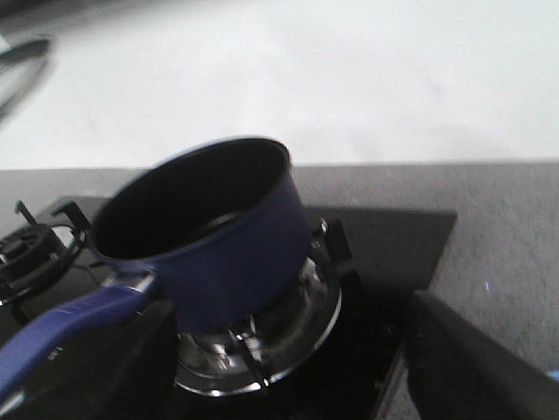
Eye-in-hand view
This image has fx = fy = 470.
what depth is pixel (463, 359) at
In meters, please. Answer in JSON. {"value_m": 0.082}
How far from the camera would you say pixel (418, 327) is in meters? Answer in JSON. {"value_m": 0.104}
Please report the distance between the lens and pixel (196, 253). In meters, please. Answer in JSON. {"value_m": 0.305}
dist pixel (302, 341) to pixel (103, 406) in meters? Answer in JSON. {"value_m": 0.323}
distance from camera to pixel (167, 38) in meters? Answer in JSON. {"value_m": 0.657}
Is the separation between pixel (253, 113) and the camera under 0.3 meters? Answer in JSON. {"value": false}
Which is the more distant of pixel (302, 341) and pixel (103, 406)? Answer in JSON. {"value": "pixel (302, 341)"}
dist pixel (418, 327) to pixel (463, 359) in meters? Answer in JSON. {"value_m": 0.022}
